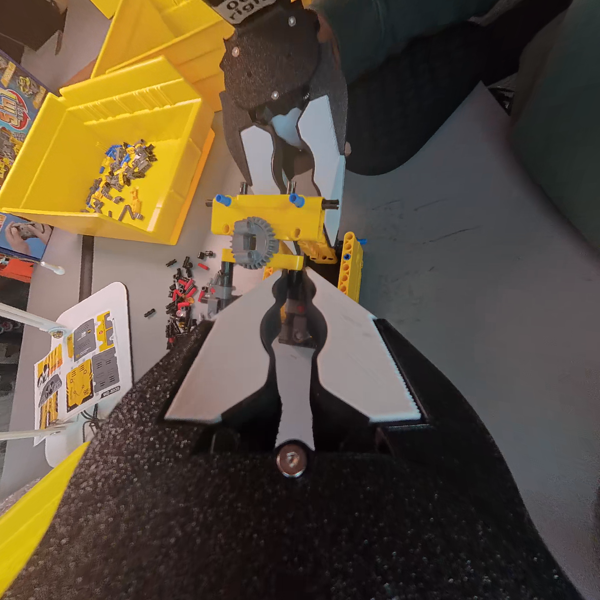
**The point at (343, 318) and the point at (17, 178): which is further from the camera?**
the point at (17, 178)

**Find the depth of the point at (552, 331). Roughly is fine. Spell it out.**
nineteen centimetres

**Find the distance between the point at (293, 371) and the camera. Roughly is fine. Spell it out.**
twenty-six centimetres

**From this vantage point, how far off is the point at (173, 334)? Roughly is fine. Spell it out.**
thirty-two centimetres

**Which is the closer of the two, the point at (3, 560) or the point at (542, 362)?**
the point at (542, 362)

